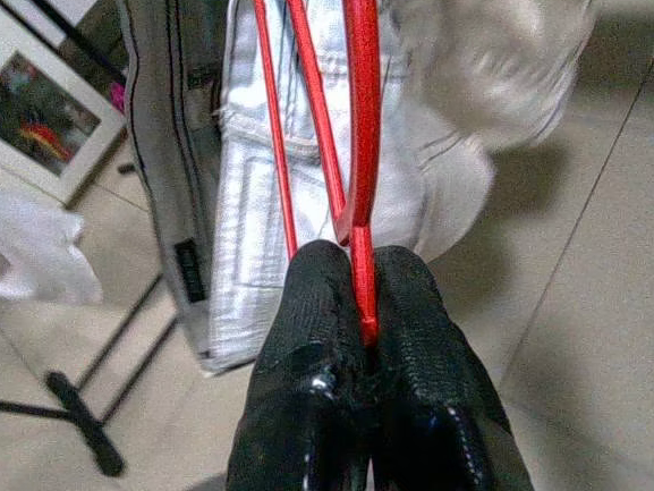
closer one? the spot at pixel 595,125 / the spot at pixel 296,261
the spot at pixel 296,261
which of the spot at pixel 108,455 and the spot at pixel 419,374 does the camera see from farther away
the spot at pixel 108,455
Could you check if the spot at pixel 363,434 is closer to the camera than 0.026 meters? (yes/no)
no
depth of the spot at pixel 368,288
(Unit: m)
0.078 meters
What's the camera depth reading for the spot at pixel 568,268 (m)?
0.796 meters
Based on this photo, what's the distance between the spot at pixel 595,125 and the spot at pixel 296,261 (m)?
0.985 meters
